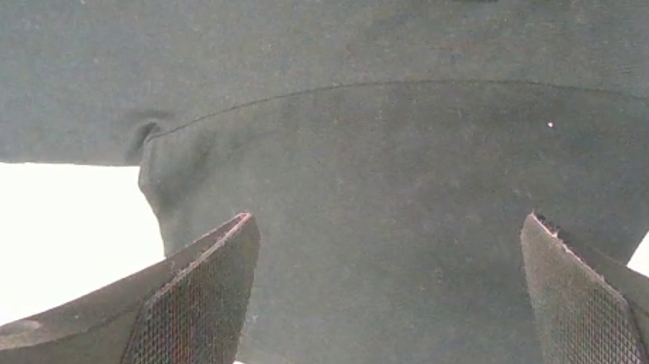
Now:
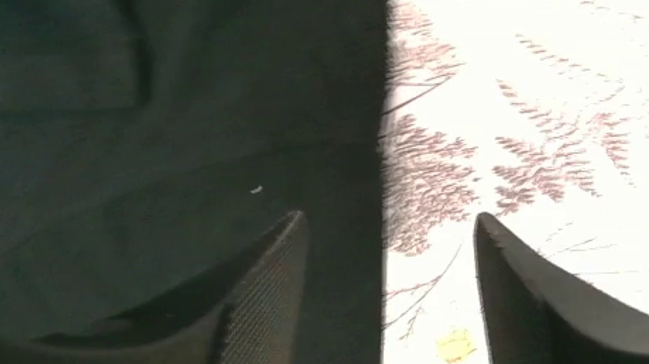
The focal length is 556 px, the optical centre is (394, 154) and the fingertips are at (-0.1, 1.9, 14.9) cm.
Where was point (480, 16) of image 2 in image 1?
out of view
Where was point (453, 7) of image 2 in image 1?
out of view
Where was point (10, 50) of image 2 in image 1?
out of view
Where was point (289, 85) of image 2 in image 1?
[646, 30]
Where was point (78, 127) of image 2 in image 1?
[414, 1]
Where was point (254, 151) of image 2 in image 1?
[573, 84]
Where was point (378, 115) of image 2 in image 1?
out of view
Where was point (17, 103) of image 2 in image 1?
out of view
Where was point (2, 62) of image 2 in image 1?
out of view
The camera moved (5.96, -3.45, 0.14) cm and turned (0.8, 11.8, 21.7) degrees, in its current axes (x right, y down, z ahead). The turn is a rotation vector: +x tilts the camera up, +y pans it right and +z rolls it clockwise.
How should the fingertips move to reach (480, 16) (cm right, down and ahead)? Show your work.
Same point in image 1: out of view, so can't triangulate
Depth ≈ 17.9 cm
Right of the camera = (x − centre x) × depth / focal length = (480 − 394) × 17.9 / 556 = 2.8 cm
Down from the camera = (y − centre y) × depth / focal length = (16 − 154) × 17.9 / 556 = -4.4 cm
From the fingertips = (right, down, depth) − fingertips = (2.8, -4.4, 17.9) − (-0.1, 1.9, 14.9) = (2.9, -6.3, 3.0) cm
Between the fingers? no
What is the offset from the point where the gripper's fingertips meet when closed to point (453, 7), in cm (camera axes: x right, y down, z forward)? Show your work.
Same point in image 1: out of view, so can't triangulate
Depth ≈ 17.9 cm
Right of the camera = (x − centre x) × depth / focal length = (453 − 394) × 17.9 / 556 = 1.9 cm
Down from the camera = (y − centre y) × depth / focal length = (7 − 154) × 17.9 / 556 = -4.7 cm
From the fingertips = (right, down, depth) − fingertips = (1.9, -4.7, 17.9) − (-0.1, 1.9, 14.9) = (2.0, -6.6, 3.0) cm
Between the fingers? no
